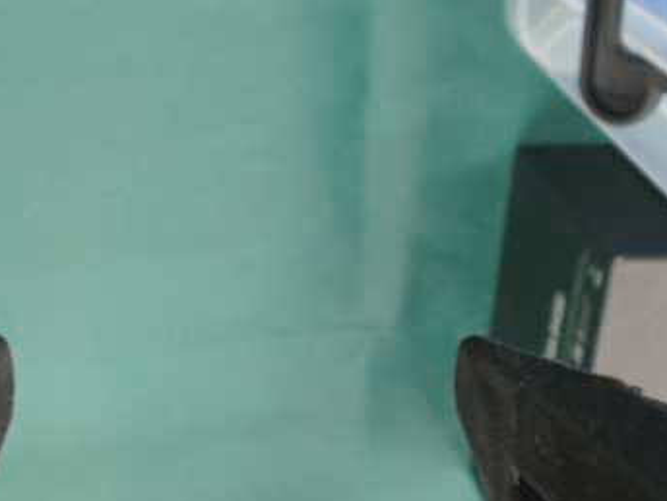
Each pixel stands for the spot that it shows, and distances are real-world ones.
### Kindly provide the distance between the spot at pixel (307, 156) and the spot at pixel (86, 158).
Approx. 74 mm.

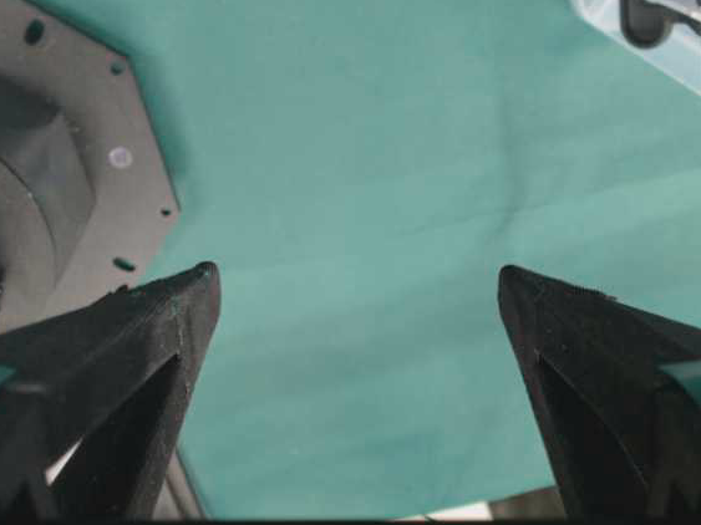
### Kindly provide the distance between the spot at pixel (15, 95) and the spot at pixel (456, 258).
Approx. 259 mm.

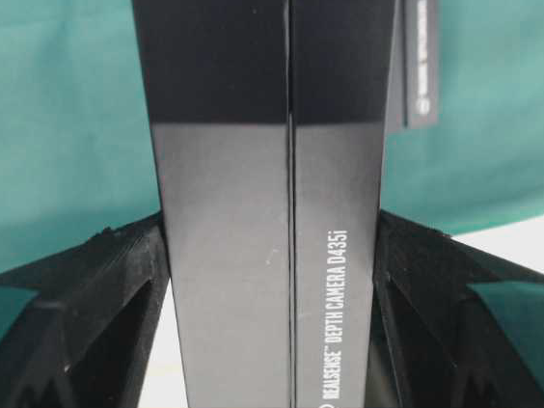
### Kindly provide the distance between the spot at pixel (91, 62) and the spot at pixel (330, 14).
Approx. 326 mm.

